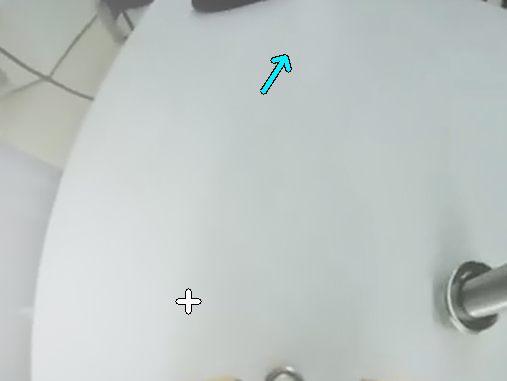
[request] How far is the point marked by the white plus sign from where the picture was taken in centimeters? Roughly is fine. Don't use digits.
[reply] Fifteen centimetres.
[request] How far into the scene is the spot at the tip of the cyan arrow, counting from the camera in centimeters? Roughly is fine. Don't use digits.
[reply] Twenty-three centimetres.
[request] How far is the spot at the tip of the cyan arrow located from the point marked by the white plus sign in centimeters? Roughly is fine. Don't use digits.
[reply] Nineteen centimetres.
